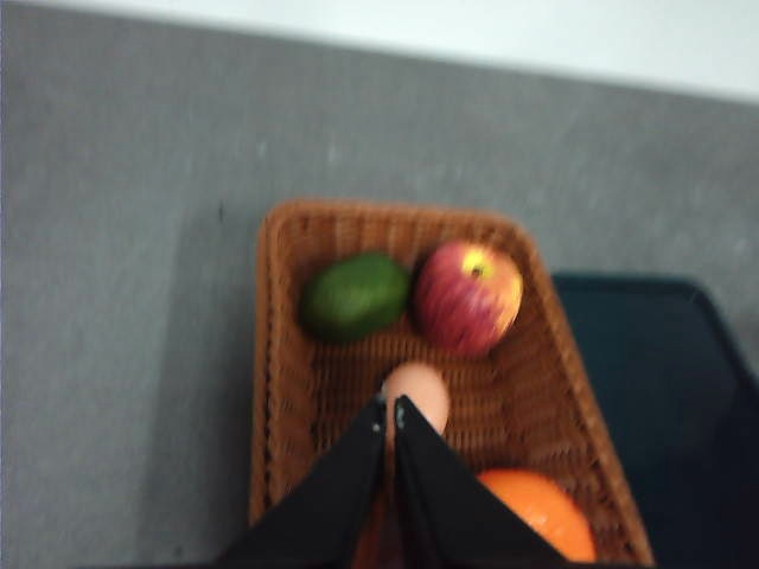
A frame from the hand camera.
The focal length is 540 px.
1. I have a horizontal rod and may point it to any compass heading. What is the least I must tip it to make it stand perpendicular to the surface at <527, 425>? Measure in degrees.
approximately 26 deg
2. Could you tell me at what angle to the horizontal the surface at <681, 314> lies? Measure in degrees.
approximately 0 deg
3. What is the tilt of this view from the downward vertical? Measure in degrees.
approximately 38 deg
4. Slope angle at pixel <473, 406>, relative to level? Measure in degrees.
approximately 2 deg
